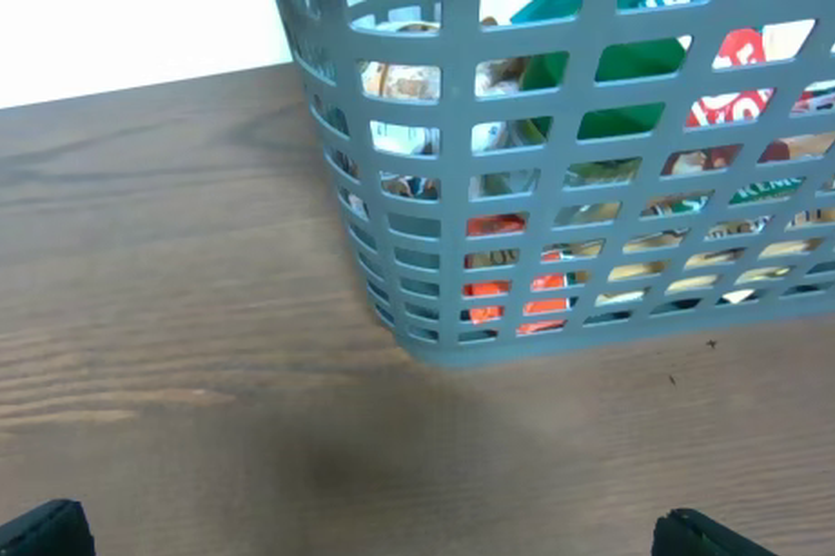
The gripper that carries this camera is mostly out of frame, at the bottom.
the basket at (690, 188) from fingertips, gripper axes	Right: 12.1 centimetres, then up: 2.3 centimetres, then forward: 15.1 centimetres
